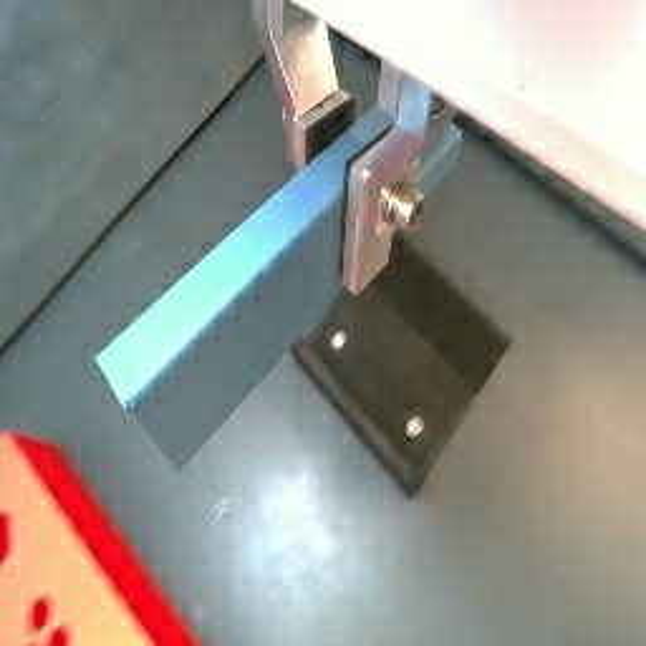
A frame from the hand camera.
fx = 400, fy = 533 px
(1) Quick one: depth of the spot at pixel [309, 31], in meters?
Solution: Roughly 0.128 m from the viewpoint.
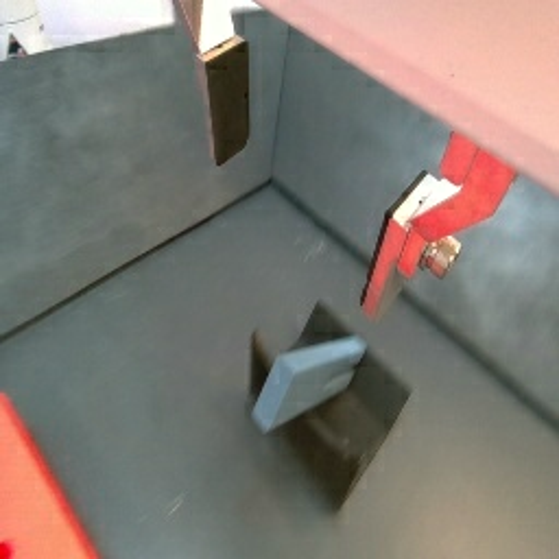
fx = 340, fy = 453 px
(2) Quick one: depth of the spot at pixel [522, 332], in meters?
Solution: Roughly 0.382 m from the viewpoint.
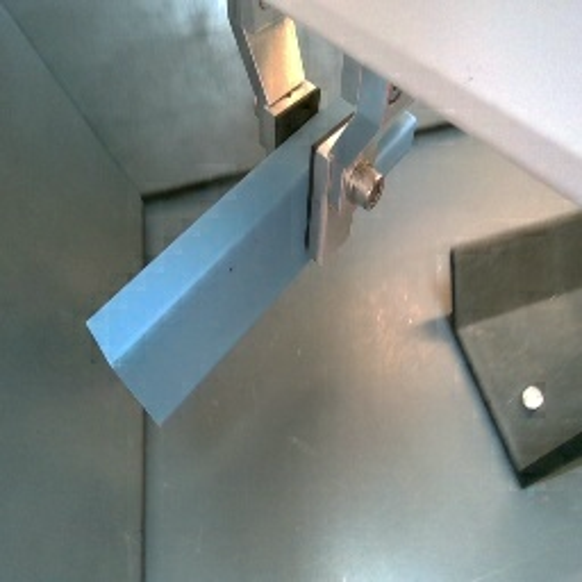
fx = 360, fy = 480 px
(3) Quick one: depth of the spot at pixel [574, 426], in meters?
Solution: Roughly 0.204 m from the viewpoint.
